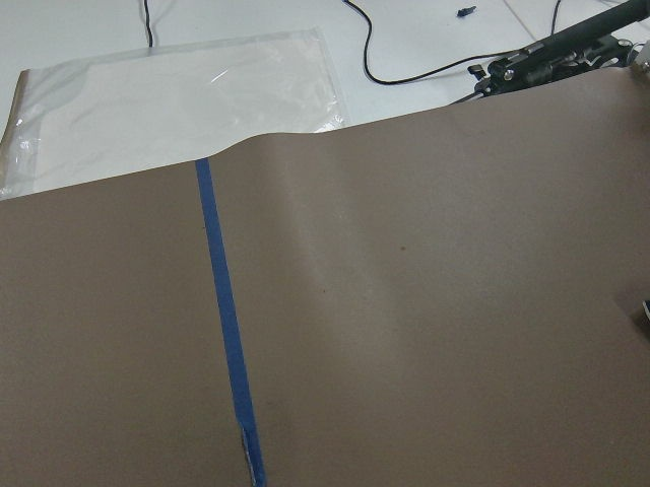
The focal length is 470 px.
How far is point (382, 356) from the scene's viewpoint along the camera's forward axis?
28.0 cm

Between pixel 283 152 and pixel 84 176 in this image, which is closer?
pixel 283 152

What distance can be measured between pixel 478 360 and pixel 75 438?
23.3 centimetres

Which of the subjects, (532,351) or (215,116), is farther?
(215,116)

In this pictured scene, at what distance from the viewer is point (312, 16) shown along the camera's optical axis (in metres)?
0.621

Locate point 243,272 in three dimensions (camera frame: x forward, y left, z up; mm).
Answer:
(311, 54, -17)

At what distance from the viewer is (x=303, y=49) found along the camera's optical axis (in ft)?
1.930

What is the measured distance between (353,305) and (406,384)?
0.057 metres

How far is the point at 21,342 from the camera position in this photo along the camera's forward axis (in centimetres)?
29.1

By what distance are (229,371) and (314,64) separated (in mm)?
420

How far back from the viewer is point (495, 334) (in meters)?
0.285

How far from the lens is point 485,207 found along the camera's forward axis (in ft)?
1.089

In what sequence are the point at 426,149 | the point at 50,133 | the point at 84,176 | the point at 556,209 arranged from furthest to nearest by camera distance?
1. the point at 50,133
2. the point at 84,176
3. the point at 426,149
4. the point at 556,209

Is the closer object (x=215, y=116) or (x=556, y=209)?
(x=556, y=209)

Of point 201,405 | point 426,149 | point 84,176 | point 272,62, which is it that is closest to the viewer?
point 201,405

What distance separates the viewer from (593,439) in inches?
9.97

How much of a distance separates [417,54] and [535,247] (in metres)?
0.359

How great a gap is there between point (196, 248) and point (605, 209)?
0.284 m

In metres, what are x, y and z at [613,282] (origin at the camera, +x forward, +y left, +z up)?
(0.299, -0.183, -0.023)

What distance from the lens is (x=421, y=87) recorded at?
553 mm

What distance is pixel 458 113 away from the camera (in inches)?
14.88

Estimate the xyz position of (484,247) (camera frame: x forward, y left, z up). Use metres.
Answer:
(0.316, -0.106, 0.000)

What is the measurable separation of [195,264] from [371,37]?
0.422 metres
